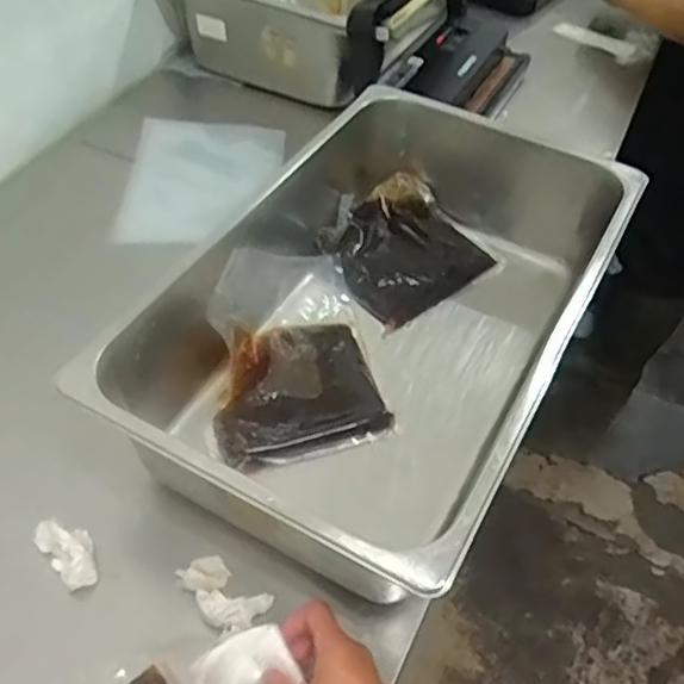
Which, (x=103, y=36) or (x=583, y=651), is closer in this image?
(x=103, y=36)

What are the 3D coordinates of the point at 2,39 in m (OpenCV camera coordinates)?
(-0.424, -0.378, 0.901)

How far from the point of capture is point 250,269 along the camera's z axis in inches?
28.38

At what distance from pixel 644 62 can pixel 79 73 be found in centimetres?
95.8

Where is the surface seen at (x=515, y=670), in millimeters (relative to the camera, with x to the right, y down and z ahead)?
(332, 629, 1379)

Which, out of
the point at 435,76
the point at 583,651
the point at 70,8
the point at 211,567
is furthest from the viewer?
the point at 583,651

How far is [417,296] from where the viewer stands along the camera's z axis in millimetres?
812

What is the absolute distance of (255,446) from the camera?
0.668m

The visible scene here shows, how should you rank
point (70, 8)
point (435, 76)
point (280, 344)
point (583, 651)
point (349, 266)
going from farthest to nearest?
1. point (583, 651)
2. point (435, 76)
3. point (70, 8)
4. point (349, 266)
5. point (280, 344)

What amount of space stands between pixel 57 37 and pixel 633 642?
4.851 ft

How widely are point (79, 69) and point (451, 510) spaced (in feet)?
2.609

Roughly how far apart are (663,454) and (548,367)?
58.31 inches

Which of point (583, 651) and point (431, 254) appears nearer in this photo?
point (431, 254)

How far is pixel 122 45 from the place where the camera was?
1072 millimetres

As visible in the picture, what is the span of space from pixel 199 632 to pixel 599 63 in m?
1.204

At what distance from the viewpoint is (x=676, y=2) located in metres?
1.205

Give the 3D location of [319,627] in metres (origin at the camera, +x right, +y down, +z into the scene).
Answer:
(-0.015, 0.194, 0.489)

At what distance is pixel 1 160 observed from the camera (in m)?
0.942

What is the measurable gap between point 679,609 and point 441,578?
129.5cm

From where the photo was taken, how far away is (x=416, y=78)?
1079 mm

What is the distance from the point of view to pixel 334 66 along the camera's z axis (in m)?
1.042

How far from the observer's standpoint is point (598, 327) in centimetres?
197.5

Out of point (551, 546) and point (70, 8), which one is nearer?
point (70, 8)
